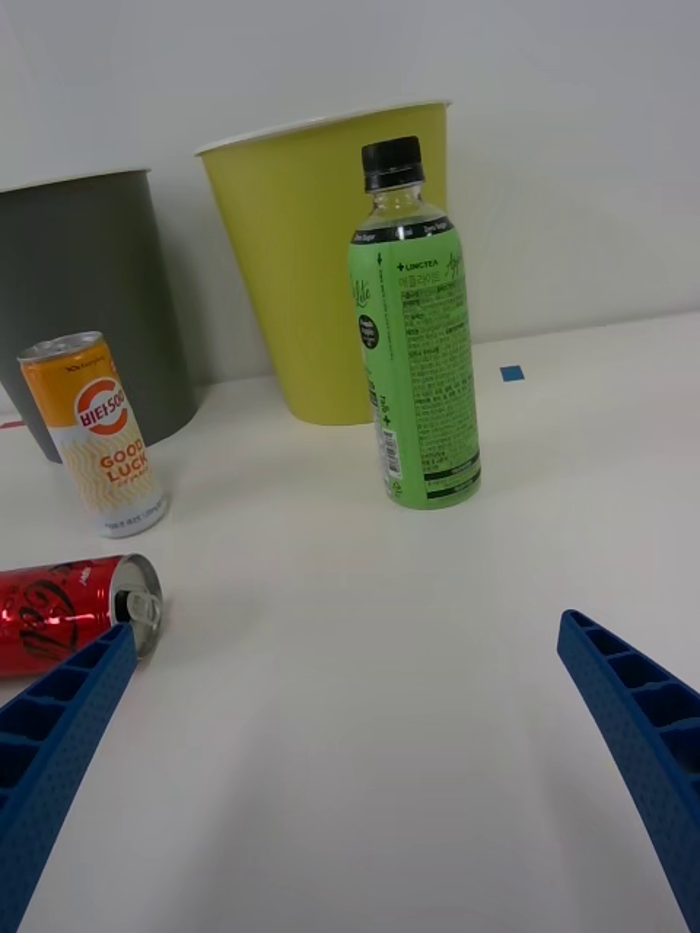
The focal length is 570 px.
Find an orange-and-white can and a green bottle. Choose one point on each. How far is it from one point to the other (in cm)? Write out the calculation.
Orange-and-white can: pixel (79, 389), depth ~ 34.9 cm
Green bottle: pixel (407, 273), depth ~ 29.1 cm
Gap across the image ~ 20.1 cm
Depth gap = 34.9 - 29.1 = 5.8 cm
Straight-line distance = sqrt(gap across the image**2 + depth gap**2) = sqrt(20.1**2 + 5.8**2) = 20.9 cm
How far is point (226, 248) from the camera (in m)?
0.598
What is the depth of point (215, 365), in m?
0.667
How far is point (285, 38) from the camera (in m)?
0.504
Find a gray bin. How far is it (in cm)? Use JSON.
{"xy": [102, 254], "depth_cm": 46.1}
